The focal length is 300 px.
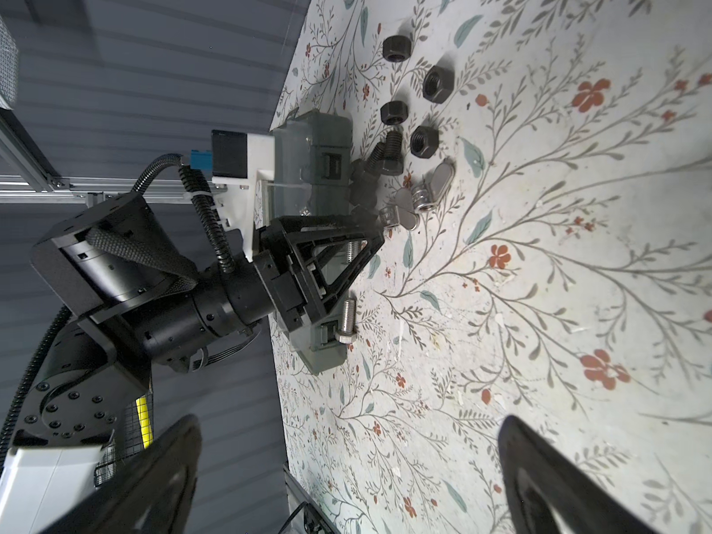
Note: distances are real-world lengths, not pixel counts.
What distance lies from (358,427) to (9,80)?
1.936 feet

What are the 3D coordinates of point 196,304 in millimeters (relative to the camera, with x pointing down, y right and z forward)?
(27, -125, 233)

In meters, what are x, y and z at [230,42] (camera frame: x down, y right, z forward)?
(-0.342, -0.205, 0.475)

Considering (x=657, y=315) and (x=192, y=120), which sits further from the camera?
(x=192, y=120)

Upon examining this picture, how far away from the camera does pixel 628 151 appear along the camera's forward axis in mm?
136

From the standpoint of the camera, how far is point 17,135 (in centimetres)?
53.7

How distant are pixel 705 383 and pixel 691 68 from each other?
116mm

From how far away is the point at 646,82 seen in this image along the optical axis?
0.420ft

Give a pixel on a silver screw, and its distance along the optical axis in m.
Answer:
(347, 319), 0.367 m

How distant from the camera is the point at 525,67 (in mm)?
170

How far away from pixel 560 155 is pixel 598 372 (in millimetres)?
107

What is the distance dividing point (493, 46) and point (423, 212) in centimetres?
11.2

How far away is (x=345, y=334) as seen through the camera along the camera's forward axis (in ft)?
1.20

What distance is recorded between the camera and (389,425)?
33.0 cm

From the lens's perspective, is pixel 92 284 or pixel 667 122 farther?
pixel 92 284

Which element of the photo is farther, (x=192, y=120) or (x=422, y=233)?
(x=192, y=120)

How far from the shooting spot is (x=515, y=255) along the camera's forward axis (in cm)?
18.7

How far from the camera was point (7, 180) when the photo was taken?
64.4 cm
